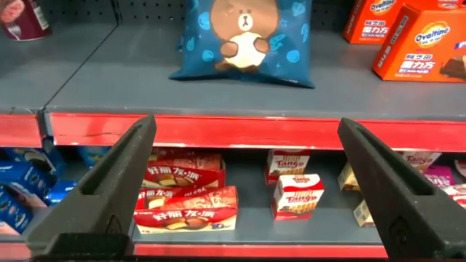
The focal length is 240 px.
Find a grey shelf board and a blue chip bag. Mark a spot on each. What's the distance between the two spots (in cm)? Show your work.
Grey shelf board: at (41, 62), depth ≈ 38.4 cm
Blue chip bag: at (245, 40), depth ≈ 30.4 cm
Offset across the image ≈ 32.7 cm
Depth offset = 38.4 - 30.4 = 8.0 cm
Total distance = √(offset across the image² + depth offset²) = √(32.7² + 8.0²) = 33.7 cm
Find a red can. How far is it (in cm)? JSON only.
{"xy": [25, 25], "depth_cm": 42.3}
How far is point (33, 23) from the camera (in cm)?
42.9
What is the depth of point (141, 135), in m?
0.10
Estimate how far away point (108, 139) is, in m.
0.31
